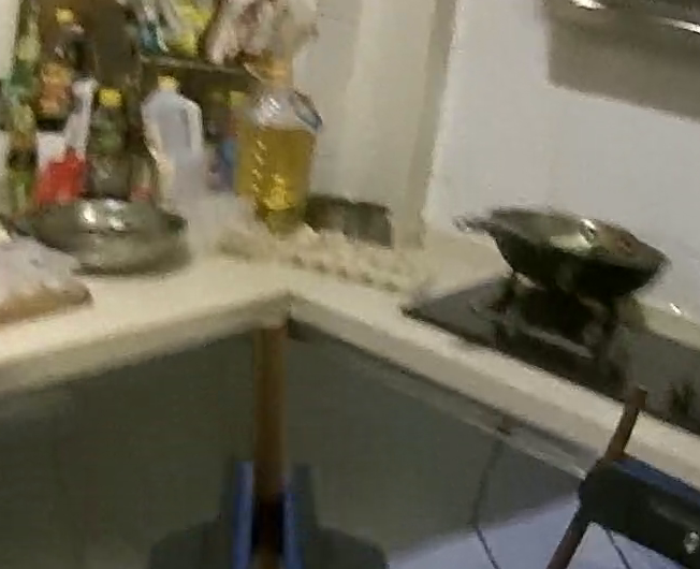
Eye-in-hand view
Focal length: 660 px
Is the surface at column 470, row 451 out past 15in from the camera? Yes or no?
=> Yes
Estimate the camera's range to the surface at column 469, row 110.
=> 136.3cm, roughly.
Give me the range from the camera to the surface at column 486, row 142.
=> 135.5cm from the camera.
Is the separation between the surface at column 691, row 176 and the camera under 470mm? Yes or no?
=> No
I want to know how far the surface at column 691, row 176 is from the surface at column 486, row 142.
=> Best guess: 43.5cm.
